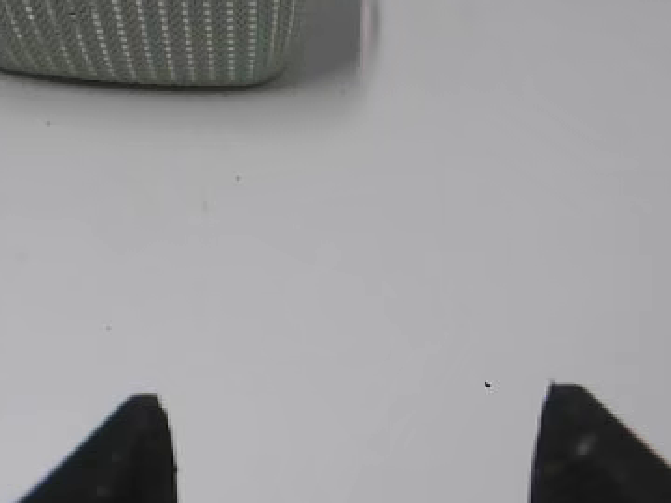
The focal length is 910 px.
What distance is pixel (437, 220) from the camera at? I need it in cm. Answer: The depth is 44.2 cm.
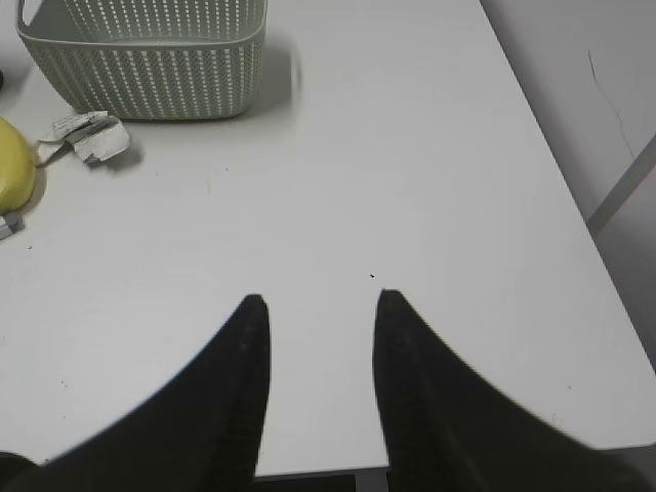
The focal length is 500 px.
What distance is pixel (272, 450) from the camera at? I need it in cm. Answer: The depth is 32.0 cm.
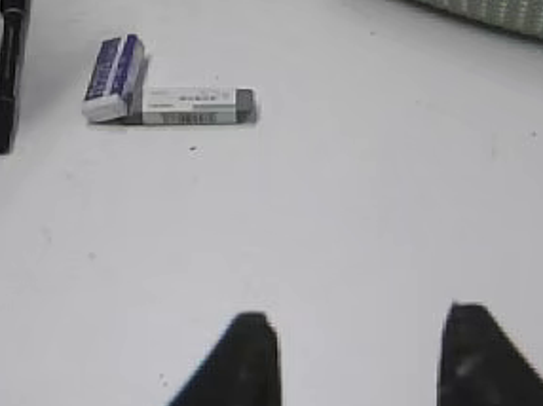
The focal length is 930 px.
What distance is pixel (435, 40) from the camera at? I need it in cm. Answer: The depth is 48.3 cm.
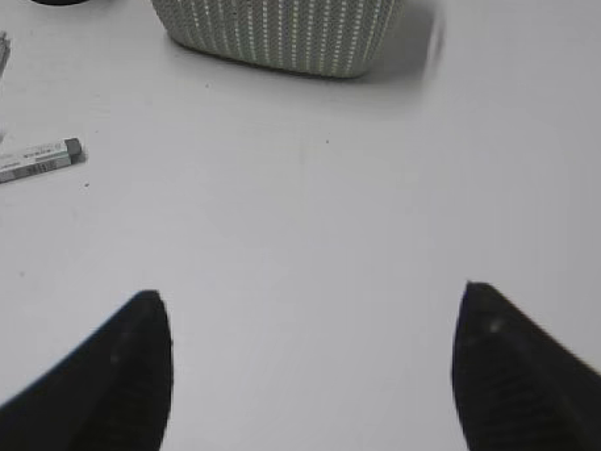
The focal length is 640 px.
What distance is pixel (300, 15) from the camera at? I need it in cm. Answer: The depth is 44.7 cm.
